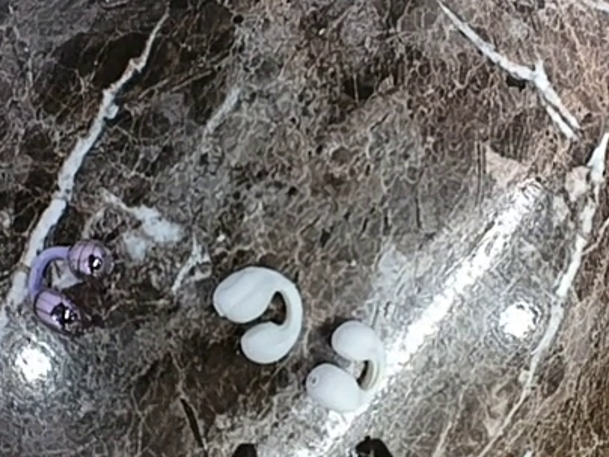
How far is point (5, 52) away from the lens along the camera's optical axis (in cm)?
14.6

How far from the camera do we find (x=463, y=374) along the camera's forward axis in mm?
165

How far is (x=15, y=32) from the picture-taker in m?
0.147

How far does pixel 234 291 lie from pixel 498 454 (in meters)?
0.113

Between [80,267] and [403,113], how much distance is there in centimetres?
11.2

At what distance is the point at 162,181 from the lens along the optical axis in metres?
0.153

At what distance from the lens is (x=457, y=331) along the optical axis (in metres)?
0.166

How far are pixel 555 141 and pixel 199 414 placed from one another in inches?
6.13

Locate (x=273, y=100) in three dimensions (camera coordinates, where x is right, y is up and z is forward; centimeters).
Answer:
(-1.0, 4.0, 15.9)

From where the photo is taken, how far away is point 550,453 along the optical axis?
0.557ft

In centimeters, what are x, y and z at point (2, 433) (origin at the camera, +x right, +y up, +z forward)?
(-9.8, -6.9, 14.1)

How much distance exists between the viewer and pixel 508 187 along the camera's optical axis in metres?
0.171

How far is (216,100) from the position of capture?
0.156 meters

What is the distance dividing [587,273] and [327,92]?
0.384 feet

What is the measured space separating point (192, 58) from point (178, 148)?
0.030m

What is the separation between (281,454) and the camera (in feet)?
0.508

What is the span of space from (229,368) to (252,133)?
0.239ft

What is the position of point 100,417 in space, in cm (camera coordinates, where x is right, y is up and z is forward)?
(-6.3, -6.0, 14.7)
